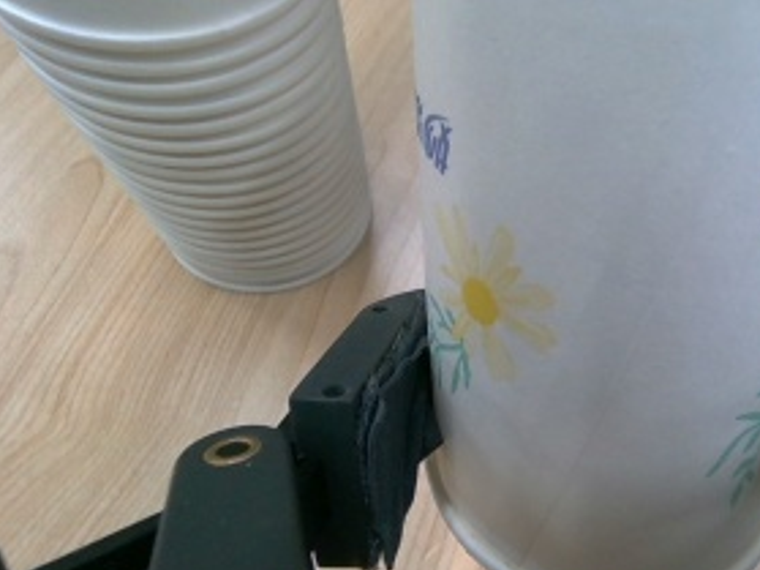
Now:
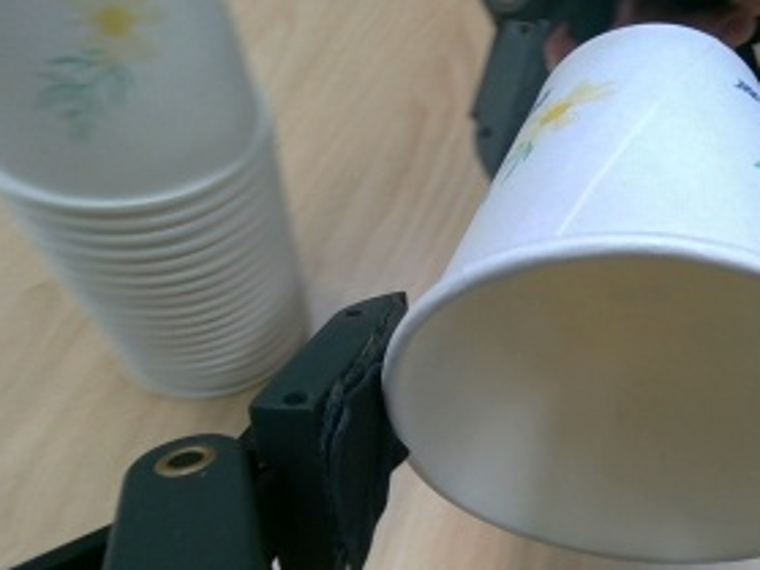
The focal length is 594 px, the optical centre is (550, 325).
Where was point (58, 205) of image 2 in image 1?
[64, 39]
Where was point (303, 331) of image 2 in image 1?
[366, 222]
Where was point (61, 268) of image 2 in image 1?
[87, 129]
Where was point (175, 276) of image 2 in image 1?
[216, 144]
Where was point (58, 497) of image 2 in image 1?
[110, 391]
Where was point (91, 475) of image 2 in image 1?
[143, 370]
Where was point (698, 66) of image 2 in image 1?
out of view
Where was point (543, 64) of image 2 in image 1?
out of view
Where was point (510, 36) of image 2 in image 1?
moved
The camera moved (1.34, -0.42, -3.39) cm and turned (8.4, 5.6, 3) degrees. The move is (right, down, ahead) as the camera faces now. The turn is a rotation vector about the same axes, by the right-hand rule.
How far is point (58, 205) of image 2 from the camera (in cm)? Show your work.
Same point in image 1: (64, 39)
Lens distortion: small
With the camera's turn undone = (64, 39) rotated by (-8.4, -5.6, -3) degrees = (-22, 147)
Shift in x = -22 - 58 = -80 px
Pixels from centre = -22 - 550 = -572 px
Depth = (focal length * move right - pixels from centre * move ahead) / shift = (594 * 1.34 - (-572) * (-3.39)) / (-80) = (795.96 - 1939.08) / (-80) = -1143.12 / (-80) = 14.3 cm
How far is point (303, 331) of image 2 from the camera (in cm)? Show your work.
Same point in image 1: (366, 222)
Lens distortion: small
With the camera's turn undone = (366, 222) rotated by (-8.4, -5.6, -3) degrees = (300, 320)
Shift in y = 320 - 331 = -11 px
Pixels from centre = 320 - 325 = -5 px
Depth = (focal length * move down - pixels from centre * move ahead) / shift = (594 * (-0.42) - (-5) * (-3.39)) / (-11) = (-249.48 - 16.95) / (-11) = -266.43 / (-11) = 24.2 cm
